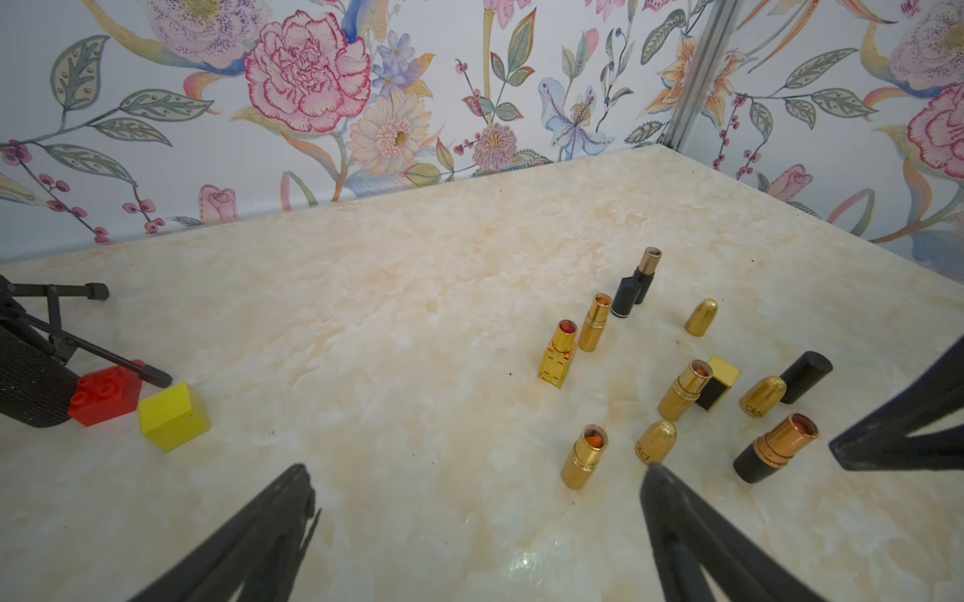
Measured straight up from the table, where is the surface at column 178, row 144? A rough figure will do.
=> 3 inches
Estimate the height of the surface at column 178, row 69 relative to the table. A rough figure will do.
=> 7 inches
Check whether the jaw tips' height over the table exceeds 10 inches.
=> No
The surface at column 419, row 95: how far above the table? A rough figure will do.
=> 5 inches
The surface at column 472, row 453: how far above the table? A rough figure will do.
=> 0 inches
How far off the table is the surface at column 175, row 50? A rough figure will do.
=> 7 inches
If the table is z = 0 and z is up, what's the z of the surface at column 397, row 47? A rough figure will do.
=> 7 inches
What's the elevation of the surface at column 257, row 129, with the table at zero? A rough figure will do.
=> 4 inches
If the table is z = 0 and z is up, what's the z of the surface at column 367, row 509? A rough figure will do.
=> 0 inches
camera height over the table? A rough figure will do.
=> 10 inches
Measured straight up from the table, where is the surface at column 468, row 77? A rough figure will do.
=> 6 inches
